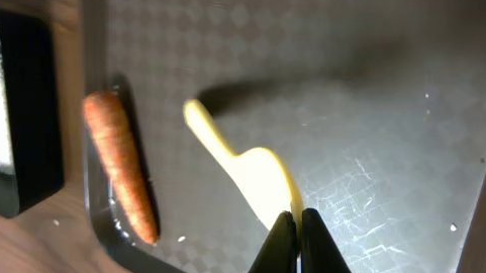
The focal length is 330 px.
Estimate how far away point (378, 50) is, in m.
0.177
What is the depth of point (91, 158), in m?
0.281
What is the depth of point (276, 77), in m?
0.204
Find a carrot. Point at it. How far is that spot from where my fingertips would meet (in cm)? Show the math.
Where the fingertips would meet: at (290, 238), depth ~ 9.5 cm
Carrot: at (106, 119), depth ~ 23.7 cm
Ahead = object depth - fingertip depth = 23.7 - 9.5 = 14.2 cm
Right of the fingertips ~ -13.4 cm
Down from the fingertips ~ -3.3 cm
Distance = sqrt(ahead**2 + right**2 + down**2) = sqrt(14.2**2 + (-13.4)**2 + (-3.3)**2) = 19.8 cm
